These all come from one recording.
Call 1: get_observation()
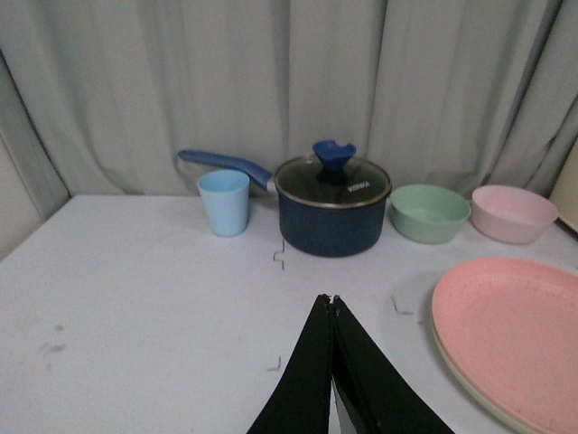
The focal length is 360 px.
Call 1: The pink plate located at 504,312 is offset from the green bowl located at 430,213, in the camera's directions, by 0.011 m to the right, 0.119 m down and 0.191 m back.
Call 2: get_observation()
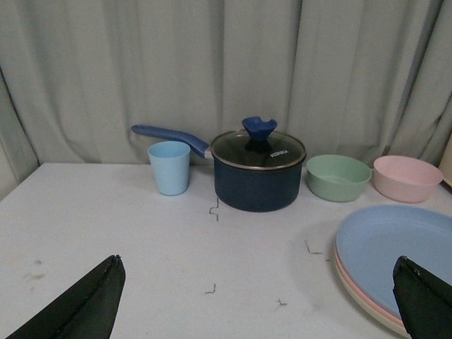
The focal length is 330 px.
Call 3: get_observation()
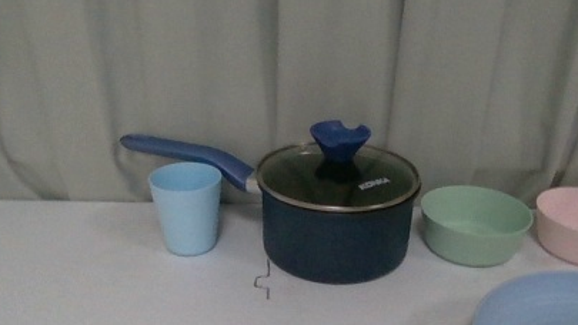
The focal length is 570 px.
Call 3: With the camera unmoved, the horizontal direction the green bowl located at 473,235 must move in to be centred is left.
